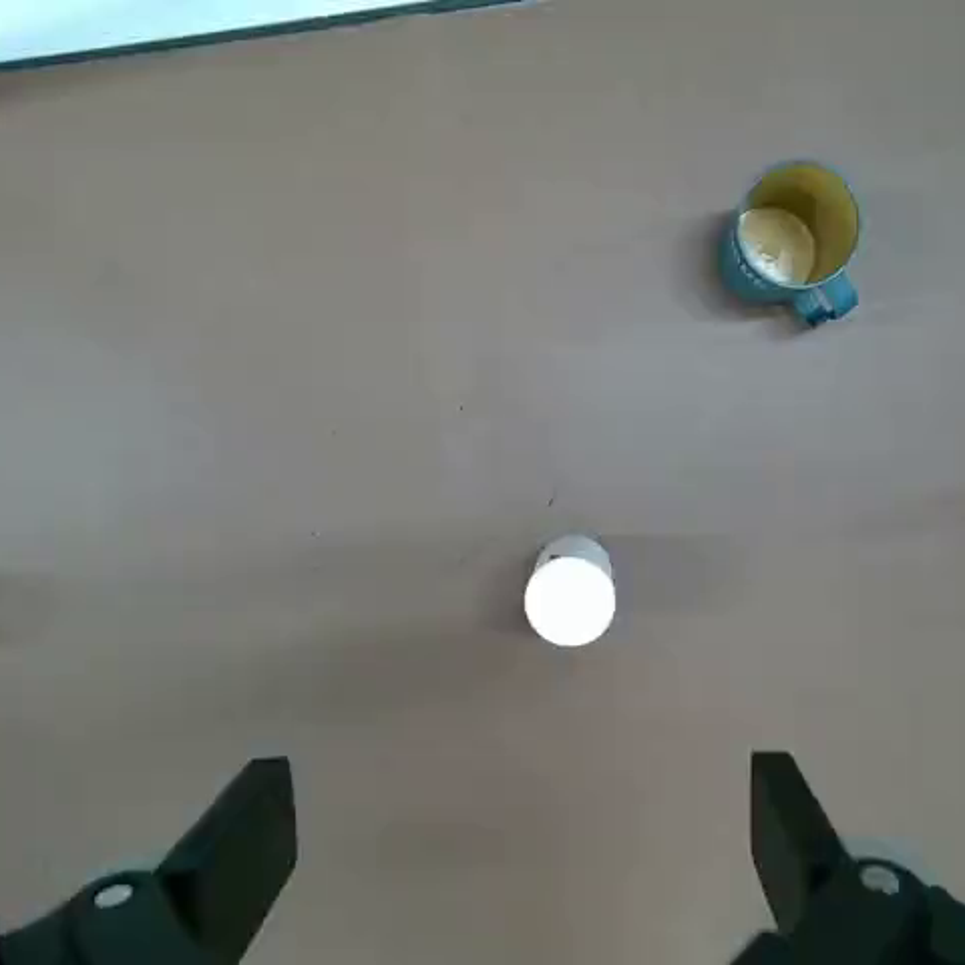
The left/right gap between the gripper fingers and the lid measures 0.006 metres right.
